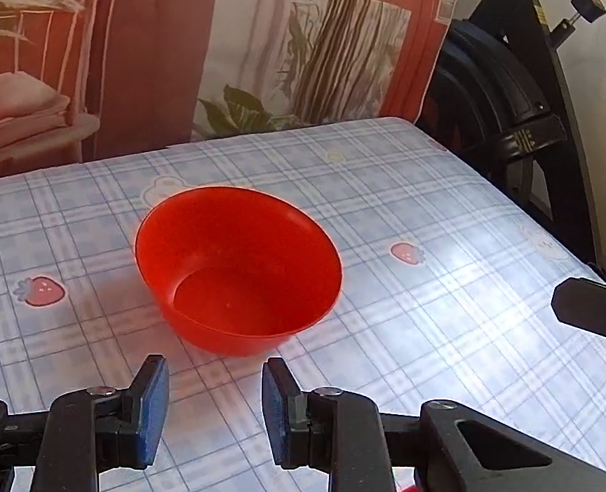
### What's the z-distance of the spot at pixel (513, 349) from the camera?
34.4cm or so.

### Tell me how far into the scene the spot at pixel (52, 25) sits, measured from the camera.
36.6cm from the camera.

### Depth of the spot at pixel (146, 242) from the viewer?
I'd say 26.1cm.

